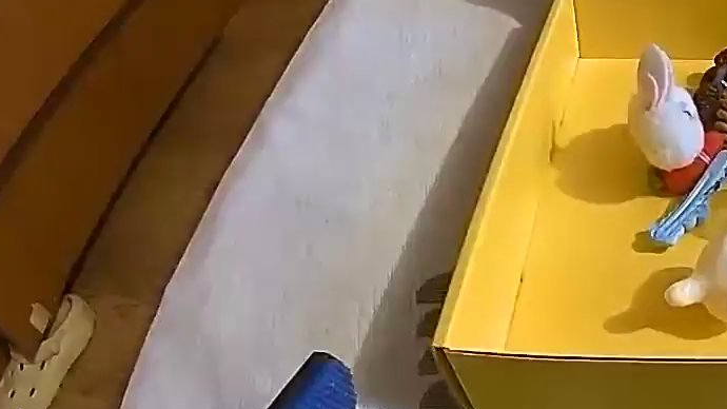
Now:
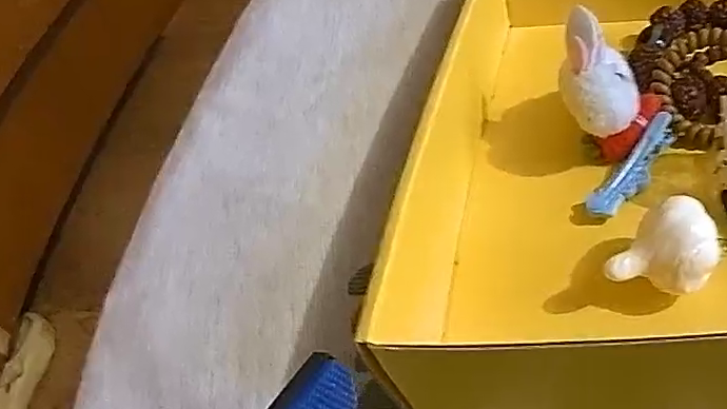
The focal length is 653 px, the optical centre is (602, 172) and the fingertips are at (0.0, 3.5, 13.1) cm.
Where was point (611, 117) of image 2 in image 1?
[677, 152]
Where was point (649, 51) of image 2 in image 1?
[714, 90]
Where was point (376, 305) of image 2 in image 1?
[454, 312]
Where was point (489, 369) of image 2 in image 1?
[548, 379]
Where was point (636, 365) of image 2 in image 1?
[687, 384]
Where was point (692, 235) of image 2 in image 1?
out of view
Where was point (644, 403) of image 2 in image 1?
out of view
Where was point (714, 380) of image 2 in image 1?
out of view
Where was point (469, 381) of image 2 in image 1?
[529, 389]
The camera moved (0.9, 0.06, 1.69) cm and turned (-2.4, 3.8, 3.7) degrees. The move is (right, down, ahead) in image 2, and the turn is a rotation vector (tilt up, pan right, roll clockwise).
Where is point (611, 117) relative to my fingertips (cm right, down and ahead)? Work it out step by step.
In image 1: (677, 152)
Lens distortion: small
Corrected for the turn = (677, 152) rotated by (2.4, -3.8, -3.7) degrees = (631, 121)
Disparity in x = 631 - 611 = 20 px
Pixels from centre = 631 - 602 = 29 px
Depth = (focal length × move right - pixels from centre × move ahead) / disparity = (653 × 0.9 - 29 × 1.69) / 20 = (587.7 - 49.01) / 20 = 538.69 / 20 = 26.9 cm
Right of the camera = (x - centre x) × depth / focal length = (611 - 602) × 26.9 / 653 = 0.4 cm
Down from the camera = (y - centre y) × depth / focal length = (117 - 172) × 26.9 / 653 = -2.3 cm
From the fingertips = (right, down, depth) - fingertips = (0.4, -2.3, 26.9) - (0.0, 3.5, 13.1) = (0.4, -5.8, 13.8) cm
Would the fingertips close on that exact spot? no
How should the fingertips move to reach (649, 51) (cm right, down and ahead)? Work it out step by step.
In image 1: (714, 90)
Lens distortion: too large to triangulate
Depth ≈ 31.9 cm
Right of the camera = (x - centre x) × depth / focal length = (649 - 602) × 31.9 / 653 = 2.3 cm
Down from the camera = (y - centre y) × depth / focal length = (51 - 172) × 31.9 / 653 = -5.9 cm
From the fingertips = (right, down, depth) - fingertips = (2.3, -5.9, 31.9) - (0.0, 3.5, 13.1) = (2.3, -9.4, 18.8) cm
Would the fingertips close on that exact spot? no
